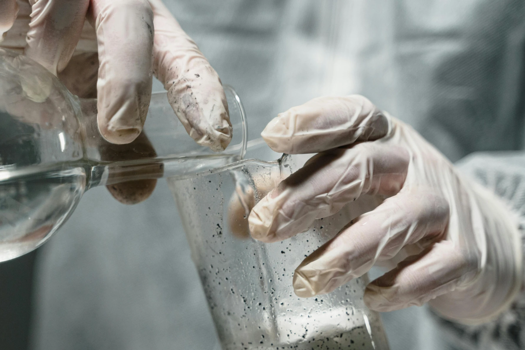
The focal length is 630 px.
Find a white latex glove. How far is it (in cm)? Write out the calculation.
Location: (400, 225)
Endpoints: (263, 133), (515, 295)
Size in the image = √((515 - 263)² + (295 - 133)²) = 300 px
Real size ≈ 14.0 cm
Distance = focal length · real size / size in the image = 630 · 14.0 / 300 = 29.4 cm
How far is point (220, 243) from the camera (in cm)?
28.1
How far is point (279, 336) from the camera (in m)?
0.276
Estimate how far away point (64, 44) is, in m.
0.291
